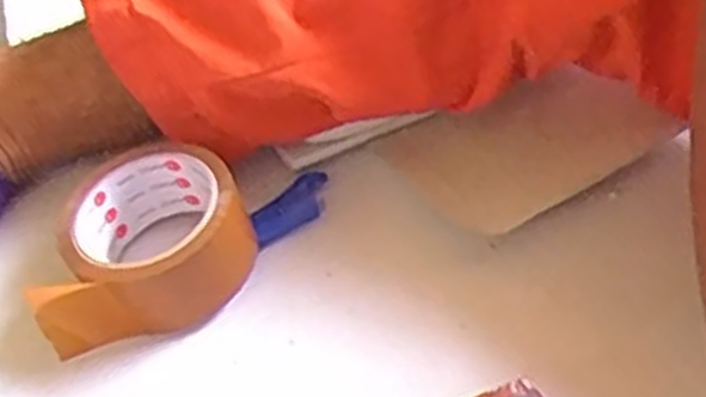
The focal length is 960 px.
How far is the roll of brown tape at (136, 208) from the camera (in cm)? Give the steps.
Edges: (25, 296), (245, 206)
Real size ≈ 13.2 cm
Apparent size = √((245 − 25)² + (296 − 206)²) = 238 px
Depth = focal length × real size / apparent size = 960 × 13.2 / 238 = 53.2 cm
